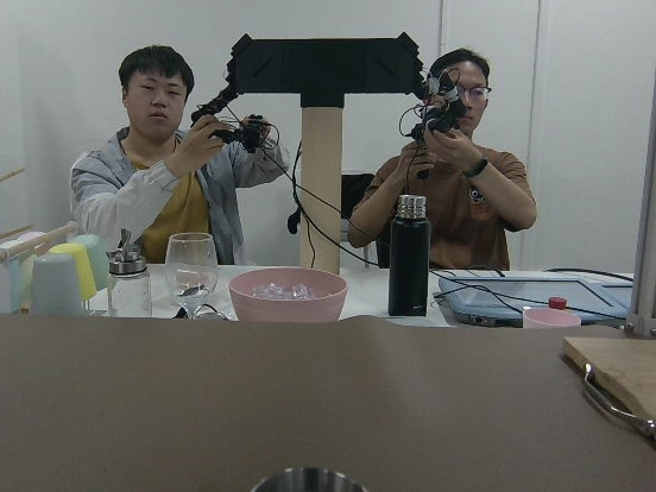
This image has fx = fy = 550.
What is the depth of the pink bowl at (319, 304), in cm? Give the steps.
Physical size ~ 17.6 cm
Edge pixels: (231, 294), (345, 294)
Size in pixels = 345 - 231 = 114 px
Depth = focal length * physical size / size in pixels = 550 * 17.6 / 114 = 84.9 cm
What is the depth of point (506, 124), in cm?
250.5
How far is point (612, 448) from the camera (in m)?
0.43
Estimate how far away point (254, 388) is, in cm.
52.9
